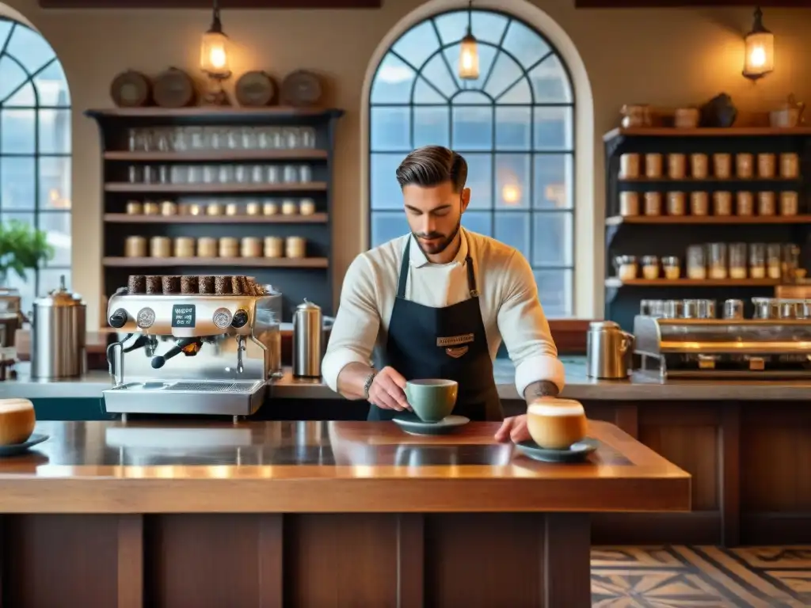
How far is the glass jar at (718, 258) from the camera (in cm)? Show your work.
Endpoints: (716, 242), (718, 279)
True span ≈ 23.3 cm
Span in the image = √((718 - 716)² + (279 - 242)²) = 37 px
Focal length ≈ 810 px
Depth = focal length × true span / span in the image = 810 × 23.3 / 37 = 510.1 cm
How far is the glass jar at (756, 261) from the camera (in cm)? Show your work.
Endpoints: (757, 242), (757, 278)
True span ≈ 22.6 cm
Span in the image = 278 - 242 = 36 px
Depth = focal length × true span / span in the image = 810 × 22.6 / 36 = 508.5 cm
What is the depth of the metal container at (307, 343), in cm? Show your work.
Endpoints: (305, 299), (305, 378)
True span ≈ 31.2 cm
Span in the image = 378 - 299 = 79 px
Depth = focal length × true span / span in the image = 810 × 31.2 / 79 = 319.9 cm
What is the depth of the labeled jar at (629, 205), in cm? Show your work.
Endpoints: (629, 190), (629, 216)
True span ≈ 16.5 cm
Span in the image = 216 - 190 = 26 px
Depth = focal length × true span / span in the image = 810 × 16.5 / 26 = 514.0 cm
